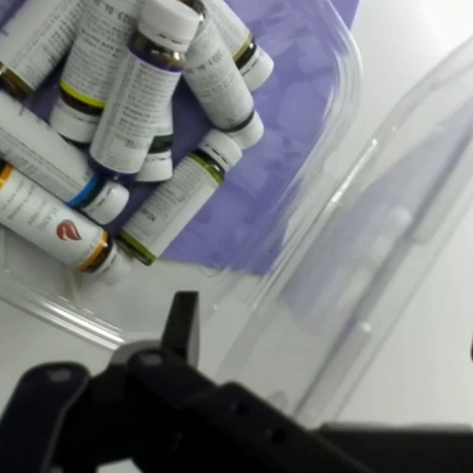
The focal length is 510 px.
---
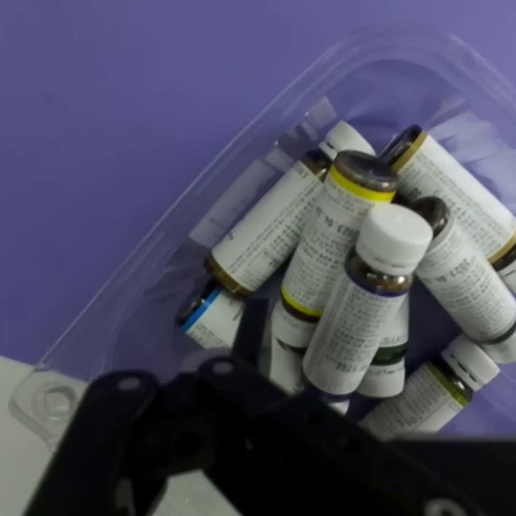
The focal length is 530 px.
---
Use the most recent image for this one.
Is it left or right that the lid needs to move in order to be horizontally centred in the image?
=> left
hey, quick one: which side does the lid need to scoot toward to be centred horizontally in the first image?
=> right
